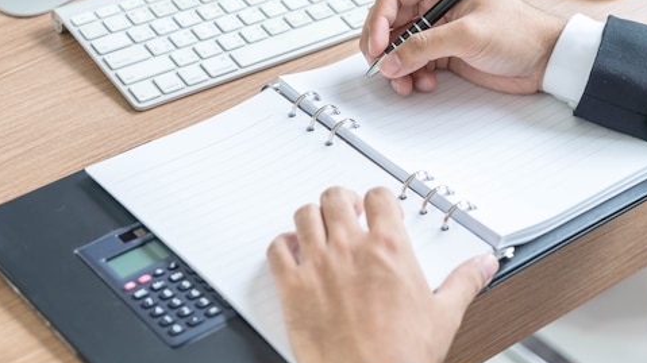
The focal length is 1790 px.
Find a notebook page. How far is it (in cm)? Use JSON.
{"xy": [254, 199], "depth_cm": 108.6}
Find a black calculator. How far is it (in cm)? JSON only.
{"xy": [156, 284], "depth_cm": 103.4}
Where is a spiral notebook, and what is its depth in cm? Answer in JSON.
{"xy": [362, 149], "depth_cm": 112.8}
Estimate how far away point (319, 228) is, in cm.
103.5
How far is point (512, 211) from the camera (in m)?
1.072
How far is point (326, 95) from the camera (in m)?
1.173
